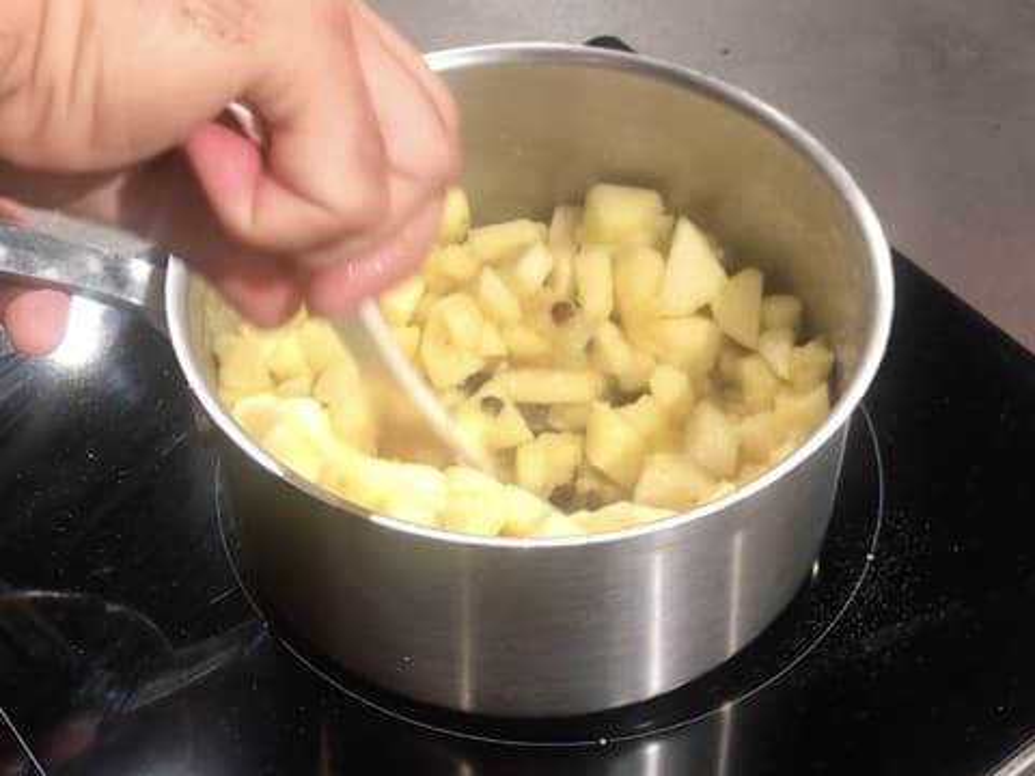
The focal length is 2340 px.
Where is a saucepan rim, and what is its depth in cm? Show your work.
Pixel: (658, 74)
Opposite edges: (212, 417), (872, 216)
Apparent span = √((872 - 212)² + (417 - 216)²) = 690 px
Physical span ≈ 16.7 cm
Distance = focal length · physical span / apparent span = 2340 · 16.7 / 690 = 56.6 cm
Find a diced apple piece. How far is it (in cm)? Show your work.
Pixel: (550, 384)
Opposite edges: (492, 382), (602, 386)
Apparent span = √((602 - 492)² + (386 - 382)²) = 110 px
Physical span ≈ 2.8 cm
Distance = focal length · physical span / apparent span = 2340 · 2.8 / 110 = 59.6 cm
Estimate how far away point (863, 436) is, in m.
0.603
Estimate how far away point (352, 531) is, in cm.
49.6
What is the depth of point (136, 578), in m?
0.577
